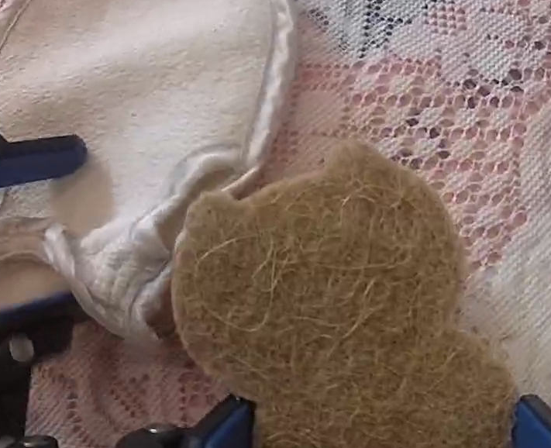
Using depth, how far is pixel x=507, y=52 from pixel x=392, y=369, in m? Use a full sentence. The 3D distance between pixel x=507, y=52 and pixel x=392, y=369 comes to 0.125 metres.
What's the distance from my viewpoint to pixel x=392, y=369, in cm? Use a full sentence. Measured from the camera, pixel x=392, y=369 is 11.6 centimetres away.
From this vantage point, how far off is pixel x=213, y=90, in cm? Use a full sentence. The distance between the lens and pixel x=213, y=90 is 19.4 centimetres.
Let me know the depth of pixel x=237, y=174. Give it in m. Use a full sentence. Seen from the camera, pixel x=237, y=174 lies at a depth of 0.182 metres.
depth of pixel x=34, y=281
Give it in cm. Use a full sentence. From the viewpoint of this photo, pixel x=34, y=281 is 18.2 centimetres away.
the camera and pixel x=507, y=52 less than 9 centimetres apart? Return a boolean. false
